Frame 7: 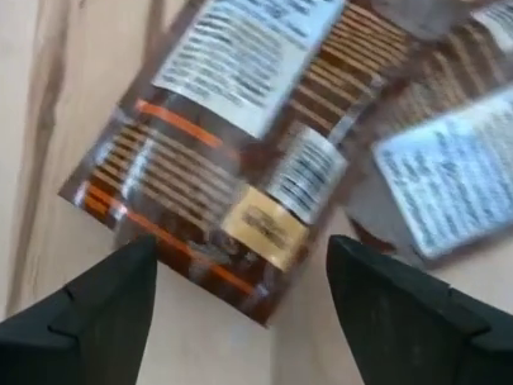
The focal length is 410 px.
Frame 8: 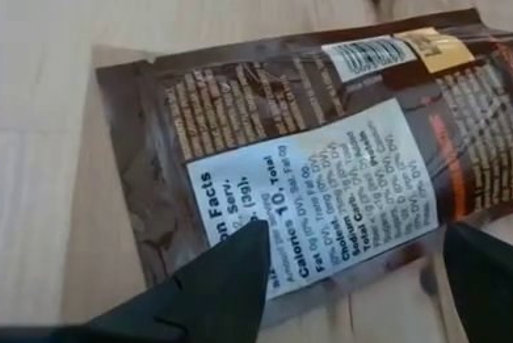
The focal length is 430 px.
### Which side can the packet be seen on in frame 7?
right

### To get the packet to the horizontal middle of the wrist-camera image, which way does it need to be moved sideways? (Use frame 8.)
left

